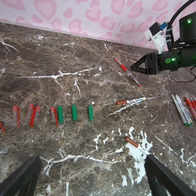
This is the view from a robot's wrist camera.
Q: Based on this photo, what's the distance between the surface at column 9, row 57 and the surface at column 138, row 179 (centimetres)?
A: 49.0 centimeters
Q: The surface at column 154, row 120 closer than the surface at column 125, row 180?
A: no
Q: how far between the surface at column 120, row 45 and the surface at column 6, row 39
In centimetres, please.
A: 45.2 centimeters
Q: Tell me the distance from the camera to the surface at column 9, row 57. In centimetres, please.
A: 31.0 centimeters
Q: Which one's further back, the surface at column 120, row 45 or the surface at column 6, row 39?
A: the surface at column 120, row 45
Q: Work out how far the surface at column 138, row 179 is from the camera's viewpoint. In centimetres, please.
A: 30.6 centimeters
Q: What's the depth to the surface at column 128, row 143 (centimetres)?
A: 33.8 centimeters
